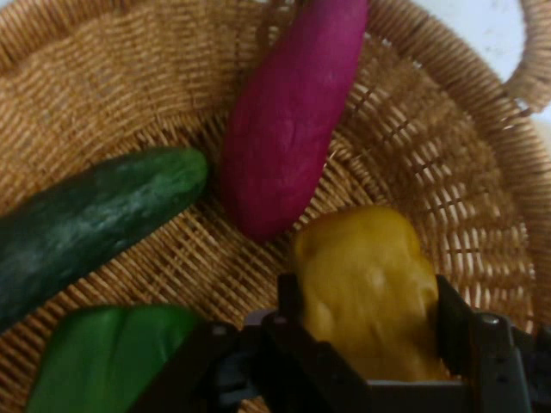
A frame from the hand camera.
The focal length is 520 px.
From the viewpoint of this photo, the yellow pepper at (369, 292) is 0.161 meters away.
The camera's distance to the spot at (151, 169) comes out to 0.216 meters.
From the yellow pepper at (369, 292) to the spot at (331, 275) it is 0.013 meters.
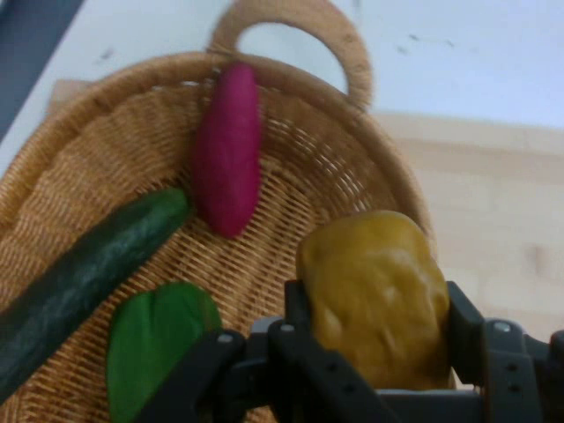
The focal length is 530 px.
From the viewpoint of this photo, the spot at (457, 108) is 0.406 meters away.
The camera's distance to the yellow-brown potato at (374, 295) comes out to 0.160 meters.
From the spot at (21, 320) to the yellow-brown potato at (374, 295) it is 0.217 meters.
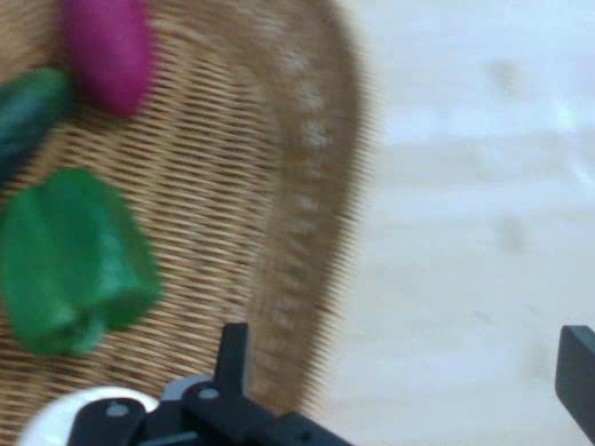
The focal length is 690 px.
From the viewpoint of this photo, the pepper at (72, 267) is 0.307 meters away.
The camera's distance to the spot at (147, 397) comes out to 0.356 meters.
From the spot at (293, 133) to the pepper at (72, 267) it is 0.144 meters.
